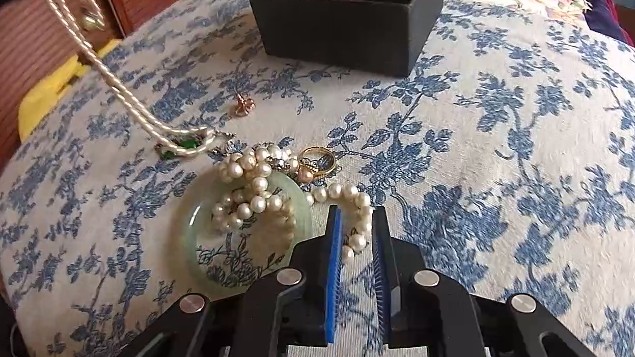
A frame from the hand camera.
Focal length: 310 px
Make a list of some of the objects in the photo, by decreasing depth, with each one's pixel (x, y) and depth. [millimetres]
- rose gold earring: [245, 105], 208 mm
- pale green jade bangle: [193, 221], 153 mm
- pearl bracelet: [358, 235], 137 mm

